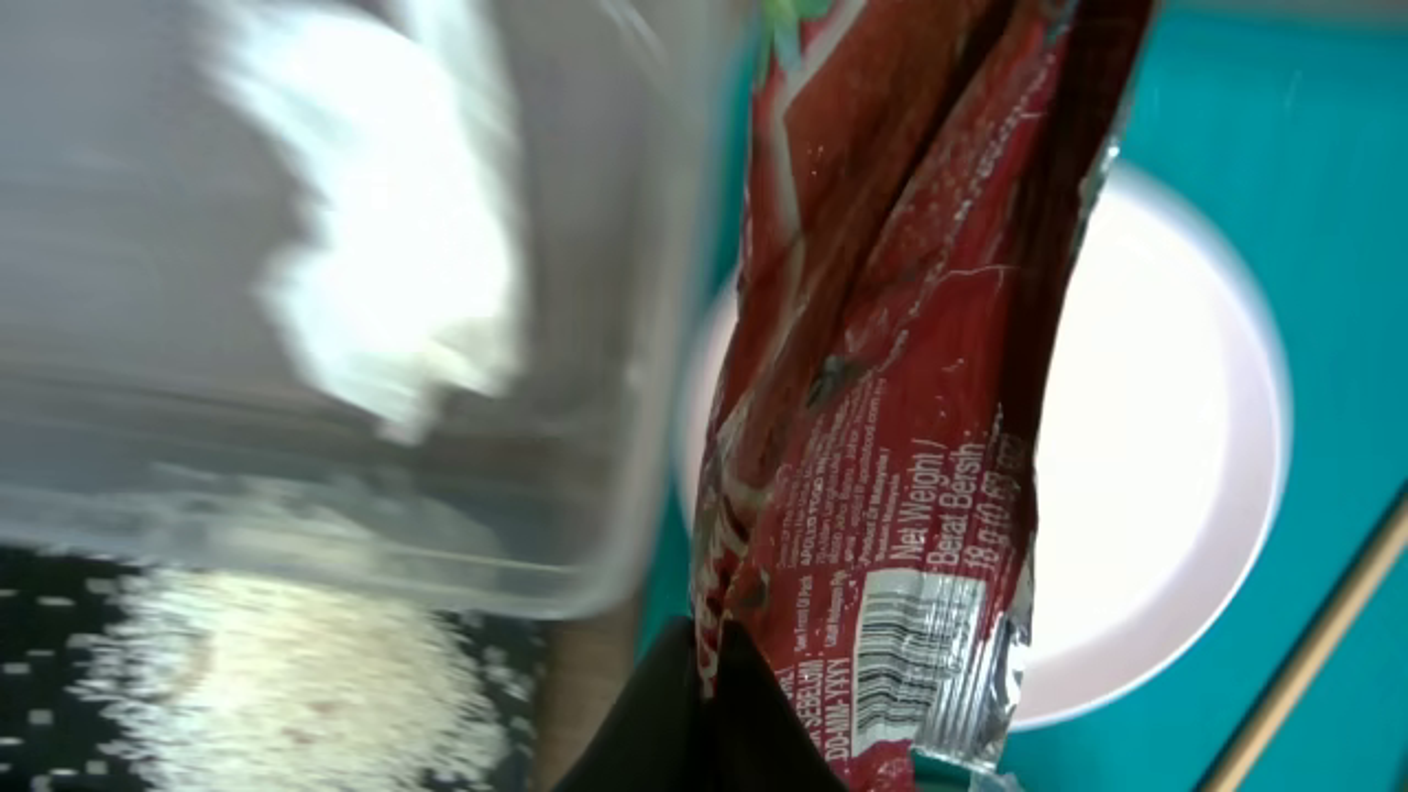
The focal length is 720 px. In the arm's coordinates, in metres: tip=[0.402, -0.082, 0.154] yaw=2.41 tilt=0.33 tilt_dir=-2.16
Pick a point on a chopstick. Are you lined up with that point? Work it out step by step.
Chopstick: pixel (1356, 586)
Where the gripper would land: (726, 439)
Gap right in the image: about 0.217 m
Gap up in the image: about -0.047 m
Image right, in the arm's axes = (cos(yaw), sin(yaw)) = (cos(2.41), sin(2.41)) = (-0.744, 0.668)
Image up, in the arm's axes = (-sin(yaw), cos(yaw)) = (-0.668, -0.744)
Move = gap right * image right + gap up * image up = 0.217 * (-0.744, 0.668) + (-0.047) * (-0.668, -0.744) = (-0.130, 0.180) m
New position = tip + move = (0.402, -0.082) + (-0.130, 0.180) = (0.272, 0.098) m
Length of the move = sqrt((-0.130)^2 + 0.180^2) = 0.222 m
Lined up (within 0.02 m)? 0.222 >= 0.02, so no
